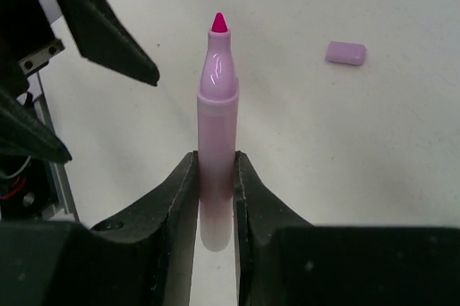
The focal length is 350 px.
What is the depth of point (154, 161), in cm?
44.0
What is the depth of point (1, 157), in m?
0.474
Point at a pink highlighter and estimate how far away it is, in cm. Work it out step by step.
Location: (217, 95)
Endpoints: (198, 131), (235, 131)
Apparent span = 235 - 198 = 37 px
Actual span ~ 1.3 cm
Depth = focal length * actual span / apparent span = 350 * 1.3 / 37 = 12.3 cm
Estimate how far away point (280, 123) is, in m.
0.397
